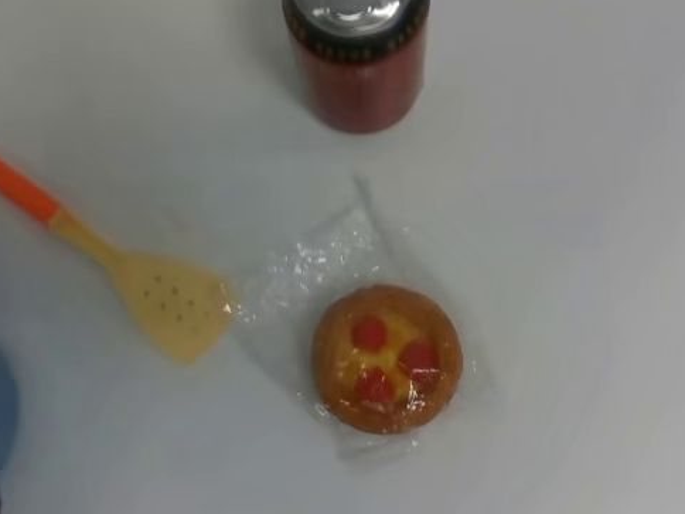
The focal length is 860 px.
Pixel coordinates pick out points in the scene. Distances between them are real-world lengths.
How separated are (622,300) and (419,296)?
106 millimetres

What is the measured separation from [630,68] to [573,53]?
1.22 inches

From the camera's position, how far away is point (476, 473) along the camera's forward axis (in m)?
0.43

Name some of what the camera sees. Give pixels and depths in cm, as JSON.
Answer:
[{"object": "pastry", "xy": [387, 357], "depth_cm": 41.1}]

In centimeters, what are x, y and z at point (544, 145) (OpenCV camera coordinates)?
(10.7, -6.0, 46.2)

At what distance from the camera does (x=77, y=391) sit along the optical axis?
444 mm

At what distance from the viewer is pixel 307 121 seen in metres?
0.47

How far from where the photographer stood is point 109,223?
18.19 inches

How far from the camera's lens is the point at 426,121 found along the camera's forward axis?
18.42 inches

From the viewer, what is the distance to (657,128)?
1.515ft

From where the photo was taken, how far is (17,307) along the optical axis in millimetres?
455

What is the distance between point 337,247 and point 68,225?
142 millimetres

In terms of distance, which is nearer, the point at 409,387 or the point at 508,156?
the point at 409,387

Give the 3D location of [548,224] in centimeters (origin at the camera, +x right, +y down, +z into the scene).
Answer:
(10.8, -1.7, 45.3)

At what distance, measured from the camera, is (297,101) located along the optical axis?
1.552 ft

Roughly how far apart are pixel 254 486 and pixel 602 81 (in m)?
0.28

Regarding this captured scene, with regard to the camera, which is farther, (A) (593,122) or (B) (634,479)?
(A) (593,122)
